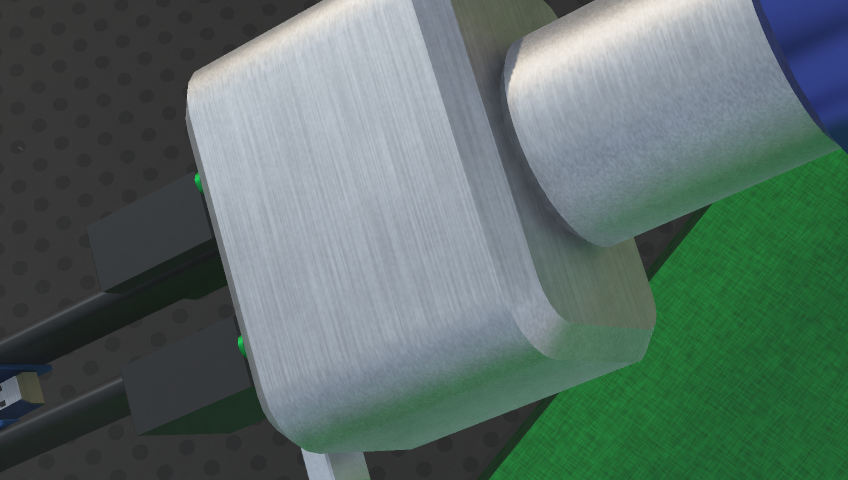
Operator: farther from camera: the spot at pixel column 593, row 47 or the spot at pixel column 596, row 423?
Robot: The spot at pixel column 596, row 423 is further away.
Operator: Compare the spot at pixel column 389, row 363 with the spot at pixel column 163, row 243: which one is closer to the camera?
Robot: It's the spot at pixel column 389, row 363.
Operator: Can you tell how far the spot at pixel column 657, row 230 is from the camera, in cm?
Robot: I'd say 59.8 centimeters.
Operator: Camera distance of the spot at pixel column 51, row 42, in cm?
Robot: It's about 62.5 centimeters away.
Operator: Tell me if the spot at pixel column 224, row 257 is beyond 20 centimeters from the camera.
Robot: Yes
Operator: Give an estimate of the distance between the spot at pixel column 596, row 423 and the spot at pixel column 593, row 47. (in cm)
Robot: About 121.0 centimeters.
